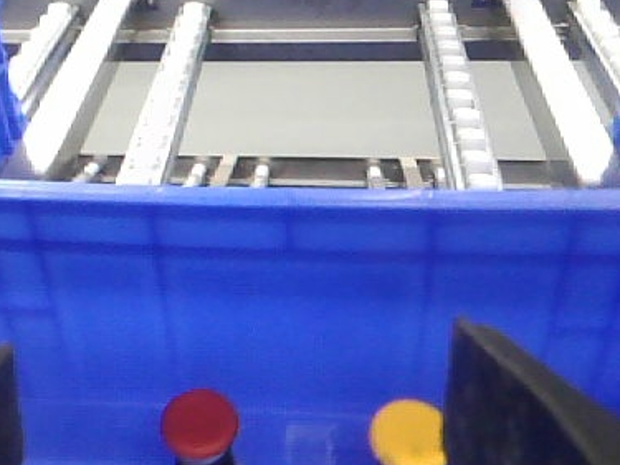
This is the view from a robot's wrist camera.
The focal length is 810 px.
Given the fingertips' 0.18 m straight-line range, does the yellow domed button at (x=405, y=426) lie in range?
No

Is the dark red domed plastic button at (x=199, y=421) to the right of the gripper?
No

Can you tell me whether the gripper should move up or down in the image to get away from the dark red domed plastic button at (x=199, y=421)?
Up

